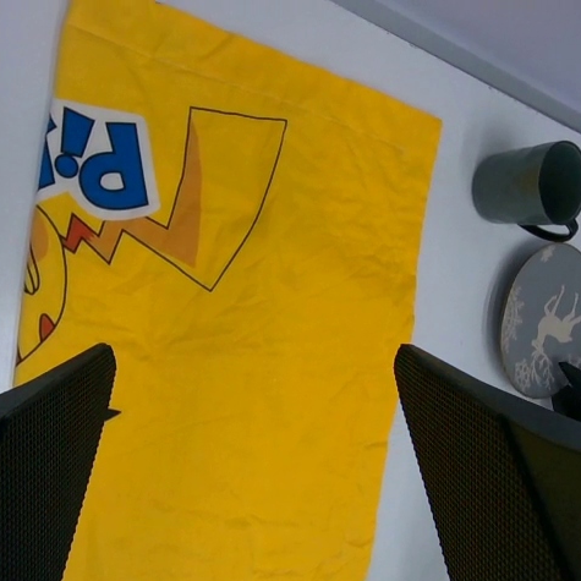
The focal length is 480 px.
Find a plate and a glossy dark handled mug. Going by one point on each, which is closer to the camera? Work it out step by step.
Plate: pixel (549, 312), depth ≈ 65.0 cm
Glossy dark handled mug: pixel (533, 186), depth ≈ 49.4 cm
Compare the depths: 49.4 < 65.0
Closer: glossy dark handled mug
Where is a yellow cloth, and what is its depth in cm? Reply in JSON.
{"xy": [251, 306], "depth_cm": 43.8}
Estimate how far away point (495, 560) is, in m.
0.088
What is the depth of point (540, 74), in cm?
56.3
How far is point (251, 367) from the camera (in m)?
0.446
